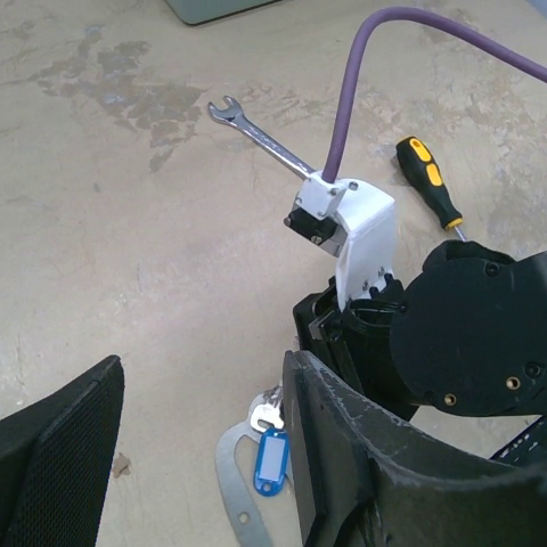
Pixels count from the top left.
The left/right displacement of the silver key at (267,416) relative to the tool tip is 1.3 in right.
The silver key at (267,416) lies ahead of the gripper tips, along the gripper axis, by 3.6 in.
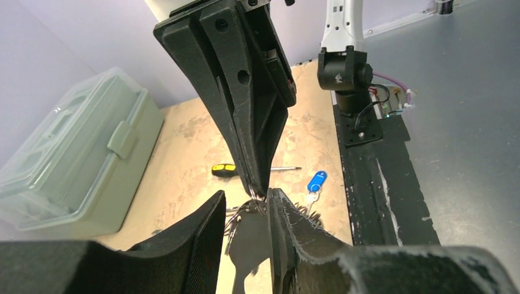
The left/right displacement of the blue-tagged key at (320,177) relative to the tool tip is 4.5 in right.
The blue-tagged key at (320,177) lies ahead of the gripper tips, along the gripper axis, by 8.2 in.
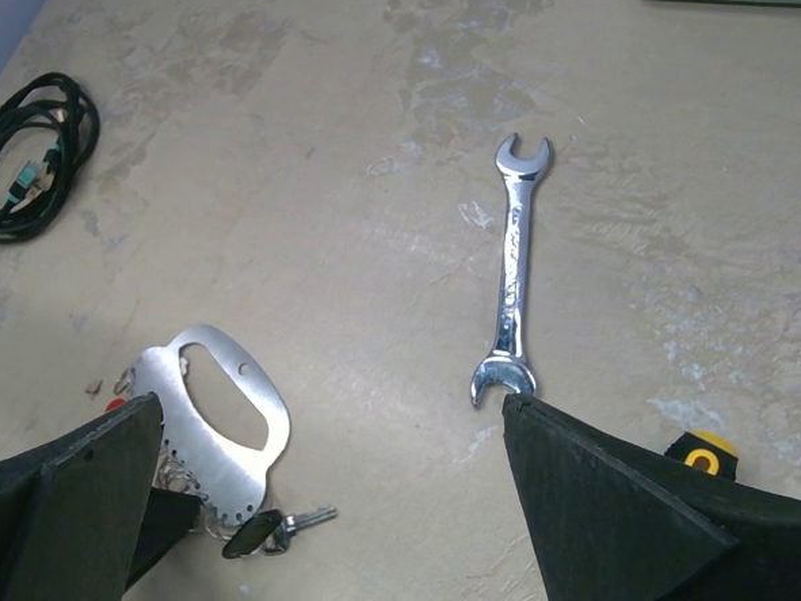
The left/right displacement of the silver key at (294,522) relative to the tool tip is 1.0 in left.
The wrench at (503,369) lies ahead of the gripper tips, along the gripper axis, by 4.0 in.
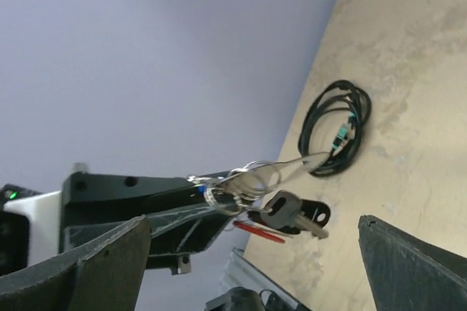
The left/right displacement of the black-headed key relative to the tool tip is 0.4 in right.
